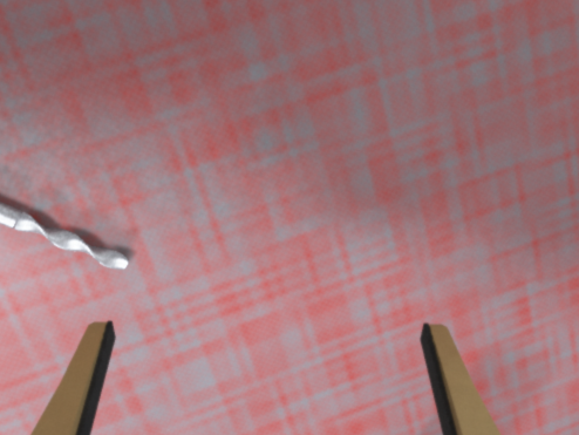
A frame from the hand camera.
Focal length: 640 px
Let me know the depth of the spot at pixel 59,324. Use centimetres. 22.3 cm
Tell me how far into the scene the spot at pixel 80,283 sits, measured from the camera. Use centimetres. 22.0 cm
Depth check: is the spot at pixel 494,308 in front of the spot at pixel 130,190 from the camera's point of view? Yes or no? no
